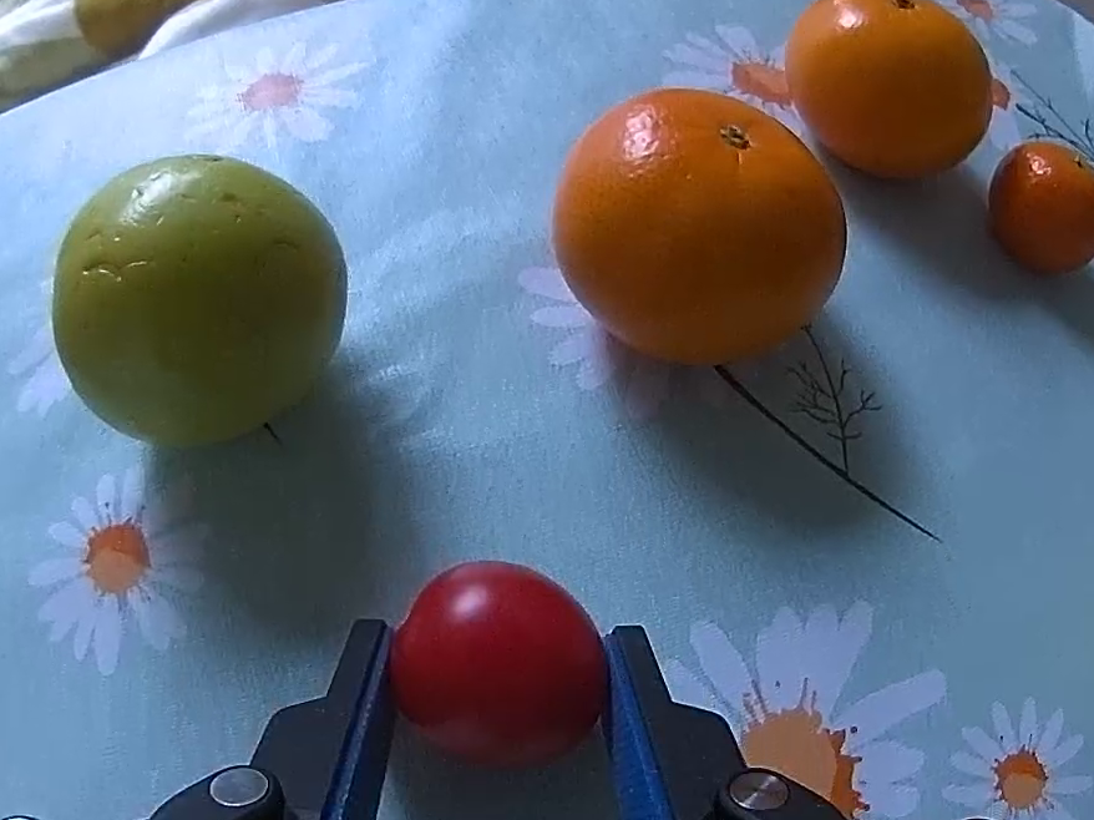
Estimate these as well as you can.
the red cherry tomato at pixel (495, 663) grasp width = 0.032 m
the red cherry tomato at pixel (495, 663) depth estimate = 0.104 m
